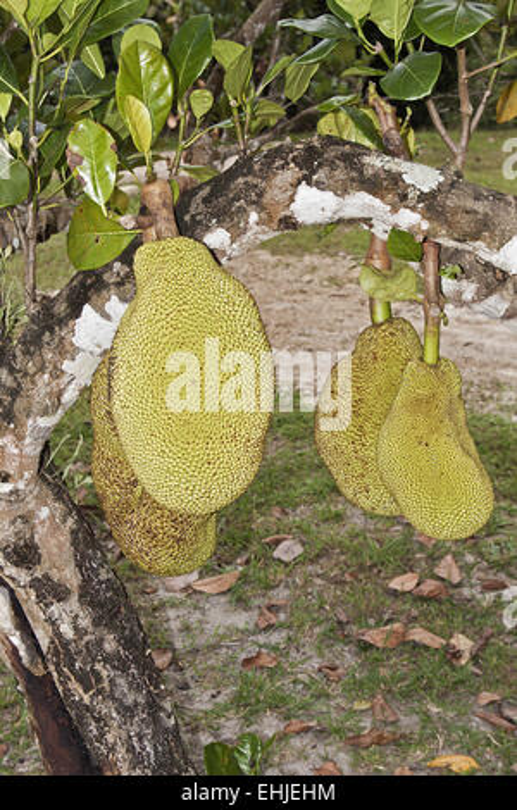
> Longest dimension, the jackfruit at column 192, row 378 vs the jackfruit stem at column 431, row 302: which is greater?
The jackfruit
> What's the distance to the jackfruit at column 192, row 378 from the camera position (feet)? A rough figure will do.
6 feet
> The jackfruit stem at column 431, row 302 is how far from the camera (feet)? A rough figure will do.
7 feet
